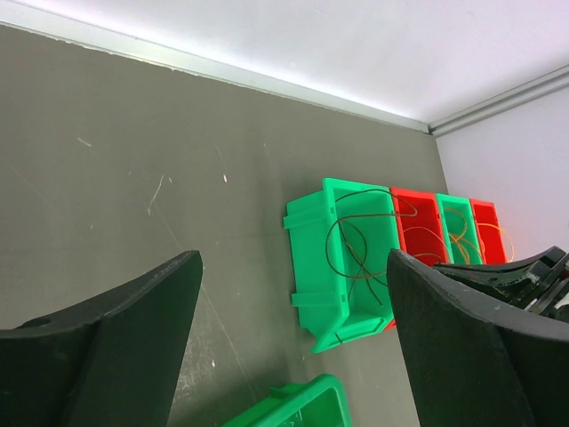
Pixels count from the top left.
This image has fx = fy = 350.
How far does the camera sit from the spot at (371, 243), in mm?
449

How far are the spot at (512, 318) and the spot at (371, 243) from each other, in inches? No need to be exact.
15

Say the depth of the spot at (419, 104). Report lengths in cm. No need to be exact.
67

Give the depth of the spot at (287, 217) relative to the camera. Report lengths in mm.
411

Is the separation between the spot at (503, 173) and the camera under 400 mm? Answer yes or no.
No.

